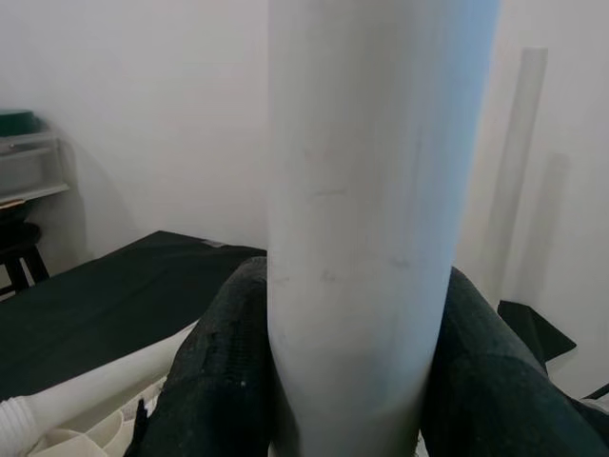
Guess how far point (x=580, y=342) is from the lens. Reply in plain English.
That's 0.624 m.

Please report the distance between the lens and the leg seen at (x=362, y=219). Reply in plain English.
It's about 0.054 m away.

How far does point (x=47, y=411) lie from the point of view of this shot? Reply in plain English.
I'd estimate 0.385 m.

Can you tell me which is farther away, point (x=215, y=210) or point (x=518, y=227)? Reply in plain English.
The farther one is point (x=215, y=210).

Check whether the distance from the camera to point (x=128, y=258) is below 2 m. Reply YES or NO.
YES

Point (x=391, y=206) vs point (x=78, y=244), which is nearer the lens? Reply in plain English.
I'd say point (x=391, y=206).

